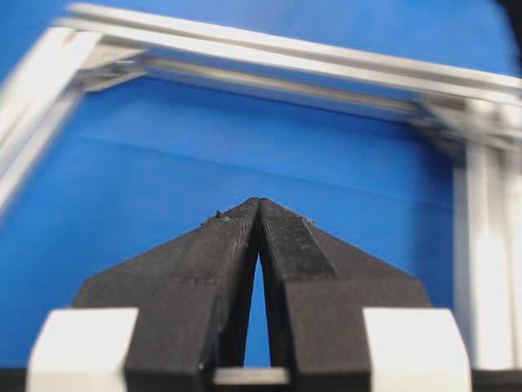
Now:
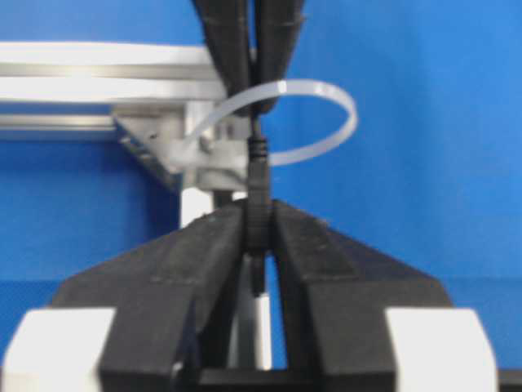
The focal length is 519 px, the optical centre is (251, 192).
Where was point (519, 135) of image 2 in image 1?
out of view
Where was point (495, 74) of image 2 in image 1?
out of view
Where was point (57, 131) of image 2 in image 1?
[371, 109]
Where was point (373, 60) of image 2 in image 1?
out of view
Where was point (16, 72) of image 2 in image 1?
[356, 66]
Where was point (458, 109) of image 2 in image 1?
out of view
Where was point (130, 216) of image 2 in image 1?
[418, 167]
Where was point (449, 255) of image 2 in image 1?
out of view
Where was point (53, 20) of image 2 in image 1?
[354, 48]
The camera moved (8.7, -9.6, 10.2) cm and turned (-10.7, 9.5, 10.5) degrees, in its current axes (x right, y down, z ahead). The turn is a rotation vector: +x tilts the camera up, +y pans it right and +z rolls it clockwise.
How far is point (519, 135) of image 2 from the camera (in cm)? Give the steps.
In image 1: out of view, so can't triangulate
Estimated depth ≈ 24.7 cm
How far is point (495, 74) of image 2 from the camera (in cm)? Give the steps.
In image 1: out of view, so can't triangulate
Estimated depth ≈ 26.5 cm
